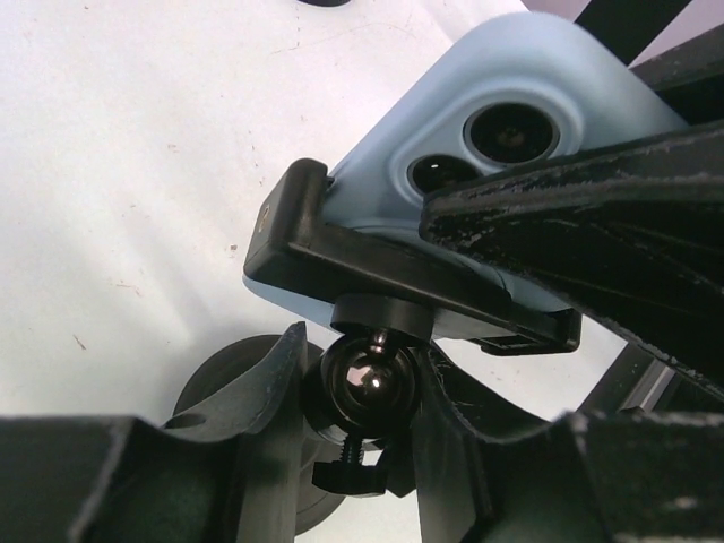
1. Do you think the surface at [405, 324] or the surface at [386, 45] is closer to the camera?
surface at [405, 324]
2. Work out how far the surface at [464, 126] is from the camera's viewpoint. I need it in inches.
3.2
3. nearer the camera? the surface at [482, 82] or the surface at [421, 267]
surface at [482, 82]
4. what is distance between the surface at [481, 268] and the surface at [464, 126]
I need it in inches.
2.0
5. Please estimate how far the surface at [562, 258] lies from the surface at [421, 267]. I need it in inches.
1.4
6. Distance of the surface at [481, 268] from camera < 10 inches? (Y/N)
Y
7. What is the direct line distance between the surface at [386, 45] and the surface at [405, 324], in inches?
16.2
